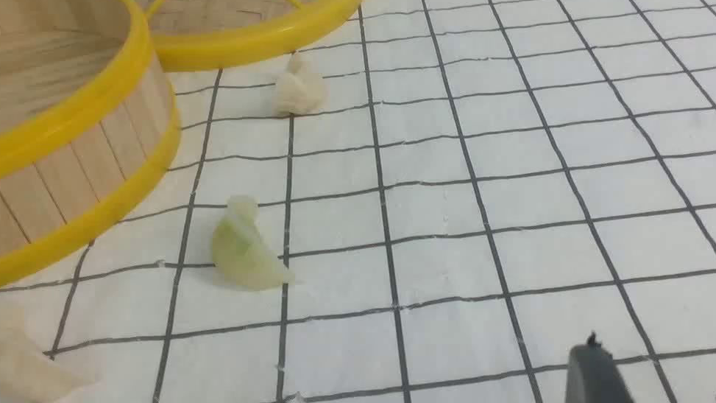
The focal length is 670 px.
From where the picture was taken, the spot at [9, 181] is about 11.9 inches away.
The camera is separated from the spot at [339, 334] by 10.8 inches.
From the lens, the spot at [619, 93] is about 14.9 inches away.
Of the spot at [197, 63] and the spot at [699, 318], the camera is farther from the spot at [197, 63].
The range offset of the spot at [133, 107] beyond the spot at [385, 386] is 3.6 inches.
